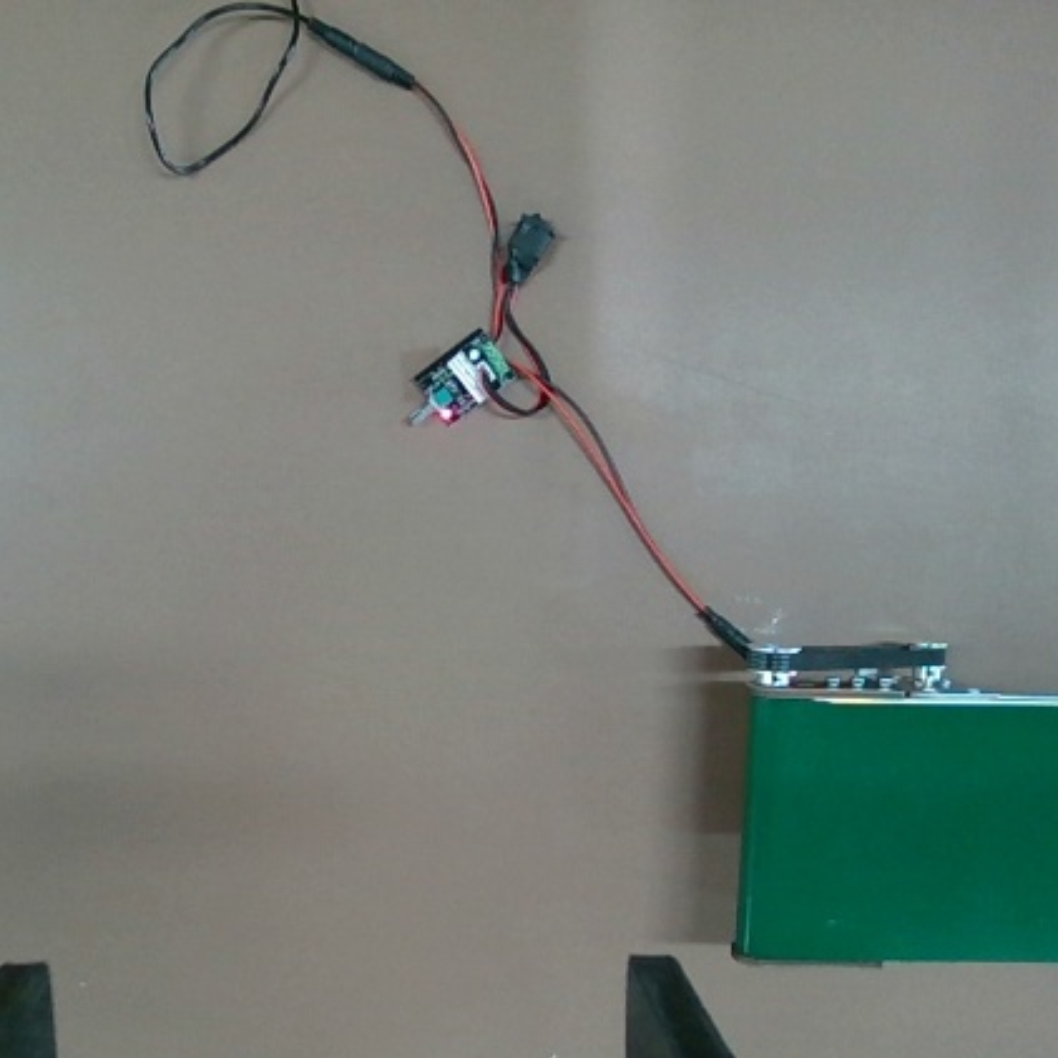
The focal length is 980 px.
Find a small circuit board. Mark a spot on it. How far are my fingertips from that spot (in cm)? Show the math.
Where the fingertips would meet: at (346, 982), depth ≈ 16.4 cm
Small circuit board: at (458, 383), depth ≈ 56.8 cm
Forward = object depth − fingertip depth = 56.8 − 16.4 = 40.4 cm
Right of the fingertips ≈ 4.0 cm
Down from the fingertips ≈ -19.7 cm
Total distance = √(forward² + right² + down²) = √(40.4² + 4.0² + (-19.7)²) = 45.1 cm
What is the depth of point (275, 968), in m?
0.62
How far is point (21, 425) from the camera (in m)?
0.58
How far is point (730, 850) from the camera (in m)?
0.61
